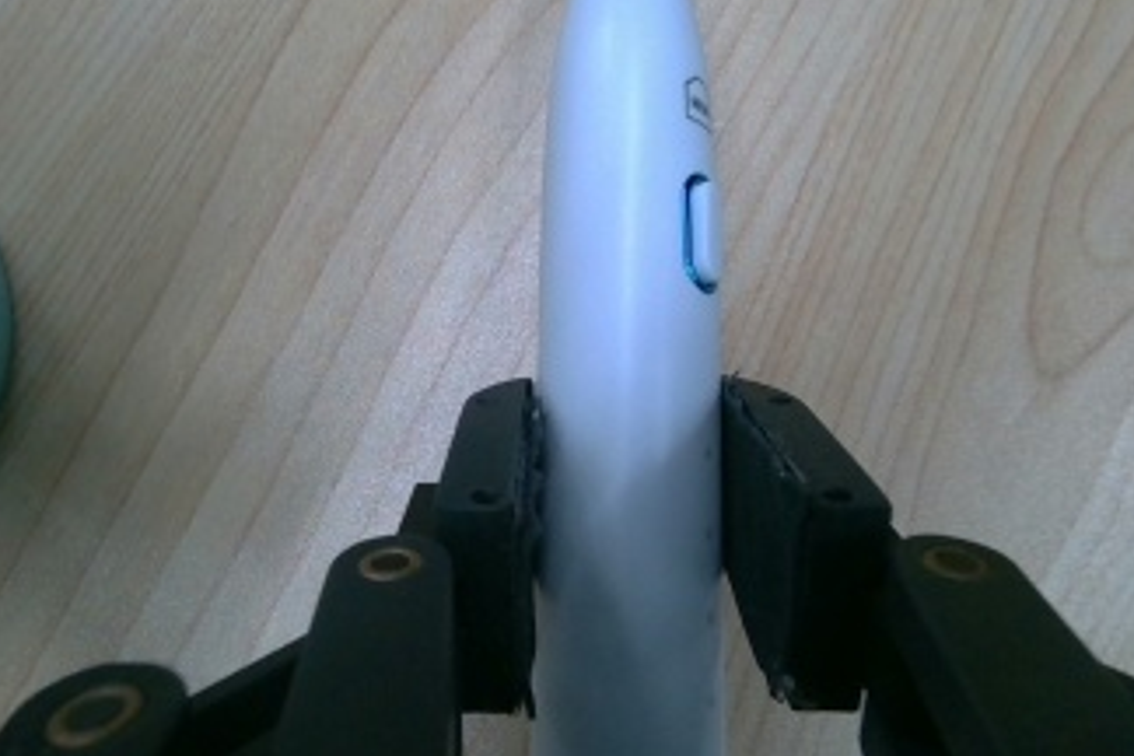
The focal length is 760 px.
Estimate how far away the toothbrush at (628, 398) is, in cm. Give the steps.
True size ≈ 2.2 cm
Edges: (537, 398), (719, 398)
Apparent size = 719 − 537 = 182 px
Distance = focal length × true size ÷ apparent size = 760 × 2.2 ÷ 182 = 9.2 cm
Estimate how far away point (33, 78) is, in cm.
12.5
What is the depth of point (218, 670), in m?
0.115
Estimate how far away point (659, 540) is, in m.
0.087
